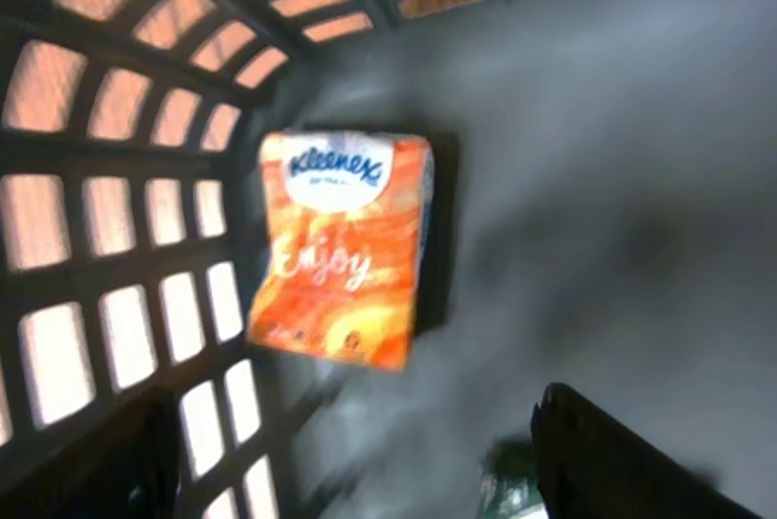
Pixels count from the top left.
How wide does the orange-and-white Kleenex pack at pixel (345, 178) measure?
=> approximately 47 mm
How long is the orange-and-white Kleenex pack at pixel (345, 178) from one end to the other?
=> approximately 70 mm
